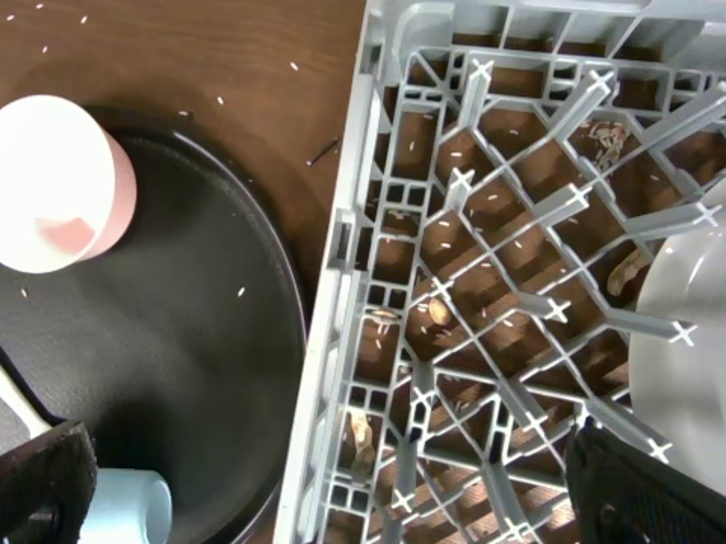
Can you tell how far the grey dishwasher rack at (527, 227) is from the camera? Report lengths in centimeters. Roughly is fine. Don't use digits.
thirty centimetres
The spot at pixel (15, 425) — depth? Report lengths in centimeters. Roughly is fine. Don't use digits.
thirty-six centimetres
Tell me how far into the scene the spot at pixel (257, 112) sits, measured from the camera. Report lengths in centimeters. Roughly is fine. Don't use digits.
thirty-five centimetres
